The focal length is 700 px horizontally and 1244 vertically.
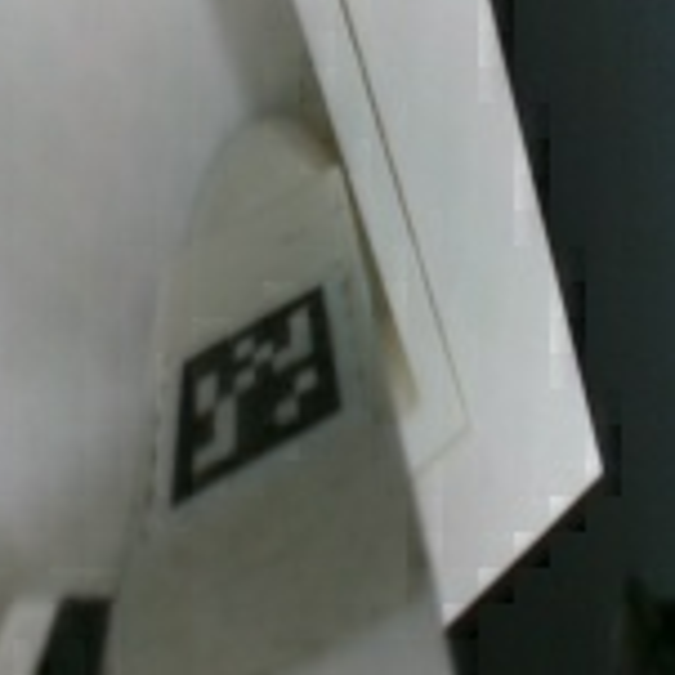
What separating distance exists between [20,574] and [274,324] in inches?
3.84

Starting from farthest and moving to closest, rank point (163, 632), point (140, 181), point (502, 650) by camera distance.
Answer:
point (502, 650), point (140, 181), point (163, 632)

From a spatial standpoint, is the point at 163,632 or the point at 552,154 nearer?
the point at 163,632

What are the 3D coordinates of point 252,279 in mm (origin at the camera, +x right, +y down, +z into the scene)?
(-12, -5, 101)

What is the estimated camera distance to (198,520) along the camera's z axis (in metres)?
0.076

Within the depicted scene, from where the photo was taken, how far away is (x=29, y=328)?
0.483ft

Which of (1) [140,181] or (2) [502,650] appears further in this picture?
(2) [502,650]

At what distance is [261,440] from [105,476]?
8.9 cm

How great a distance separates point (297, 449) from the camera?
7.9cm

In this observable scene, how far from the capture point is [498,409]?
133 millimetres

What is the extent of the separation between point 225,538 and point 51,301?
88 mm

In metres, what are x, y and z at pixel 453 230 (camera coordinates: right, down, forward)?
(0.020, -0.011, 0.123)

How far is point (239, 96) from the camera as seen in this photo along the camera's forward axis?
140 millimetres

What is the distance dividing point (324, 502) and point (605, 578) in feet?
0.432

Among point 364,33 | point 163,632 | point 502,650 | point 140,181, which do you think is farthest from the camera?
point 502,650

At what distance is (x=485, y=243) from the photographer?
124 millimetres

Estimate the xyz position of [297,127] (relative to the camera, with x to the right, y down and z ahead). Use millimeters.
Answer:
(-8, -24, 140)

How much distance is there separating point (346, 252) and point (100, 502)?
8.6 centimetres

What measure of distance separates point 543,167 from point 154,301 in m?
0.085

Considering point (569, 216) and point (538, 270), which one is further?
point (569, 216)

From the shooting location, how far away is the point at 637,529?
0.588ft

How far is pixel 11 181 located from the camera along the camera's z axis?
140mm

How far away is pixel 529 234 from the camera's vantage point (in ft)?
0.410
